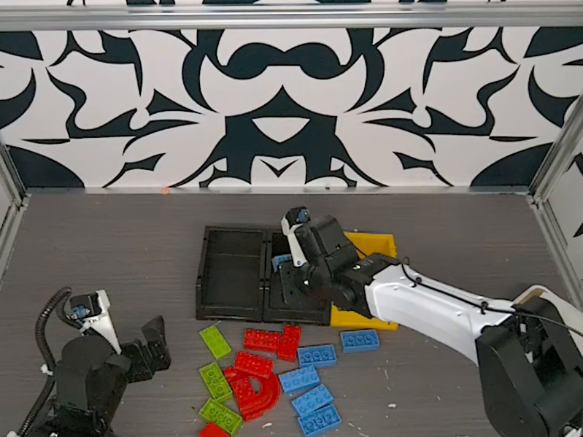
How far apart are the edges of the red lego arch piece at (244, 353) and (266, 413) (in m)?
0.10
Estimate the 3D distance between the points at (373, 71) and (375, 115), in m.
0.10
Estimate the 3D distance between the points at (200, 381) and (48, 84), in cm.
64.0
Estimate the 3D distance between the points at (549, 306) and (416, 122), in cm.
69.9
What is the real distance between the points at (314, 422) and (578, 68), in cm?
82.4
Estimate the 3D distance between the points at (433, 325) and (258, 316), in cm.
42.3
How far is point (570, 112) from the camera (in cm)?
112.8
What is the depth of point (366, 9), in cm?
96.5
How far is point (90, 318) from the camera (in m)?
0.72
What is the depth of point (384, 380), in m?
0.96
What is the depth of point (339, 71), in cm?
106.3
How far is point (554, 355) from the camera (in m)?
0.54
